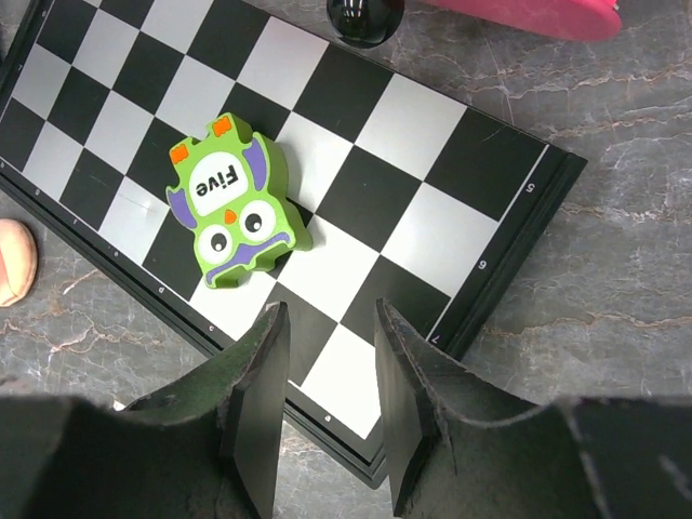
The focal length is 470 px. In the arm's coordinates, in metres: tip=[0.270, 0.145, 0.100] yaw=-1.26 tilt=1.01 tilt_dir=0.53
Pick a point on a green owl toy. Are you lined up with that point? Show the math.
Green owl toy: pixel (231, 205)
Going straight down, the gripper lands at: (374, 310)
Error right in the image ~ -0.058 m
Error up in the image ~ 0.045 m
Image right, in the arm's axes = (cos(yaw), sin(yaw)) = (cos(-1.26), sin(-1.26)) = (0.306, -0.952)
Image up, in the arm's axes = (-sin(yaw), cos(yaw)) = (0.952, 0.306)
Move = error right * image right + error up * image up = -0.058 * (0.306, -0.952) + 0.045 * (0.952, 0.306) = (0.025, 0.069) m
Target = tip + move = (0.270, 0.145) + (0.025, 0.069) = (0.295, 0.214) m
Distance to move = sqrt(0.025**2 + 0.069**2) = 0.073 m
Lined up (within 0.02 m)? 0.073 >= 0.02, so no
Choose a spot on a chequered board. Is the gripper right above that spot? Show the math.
Chequered board: pixel (420, 177)
Going straight down, the gripper lands at: (374, 310)
Error right in the image ~ 0.021 m
Error up in the image ~ 0.055 m
Image right, in the arm's axes = (cos(yaw), sin(yaw)) = (cos(-1.26), sin(-1.26)) = (0.306, -0.952)
Image up, in the arm's axes = (-sin(yaw), cos(yaw)) = (0.952, 0.306)
Move = error right * image right + error up * image up = 0.021 * (0.306, -0.952) + 0.055 * (0.952, 0.306) = (0.059, -0.003) m
Target = tip + move = (0.270, 0.145) + (0.059, -0.003) = (0.329, 0.142) m
Distance to move = sqrt(0.059**2 + (-0.003)**2) = 0.059 m
Lined up (within 0.02 m)? 0.059 >= 0.02, so no
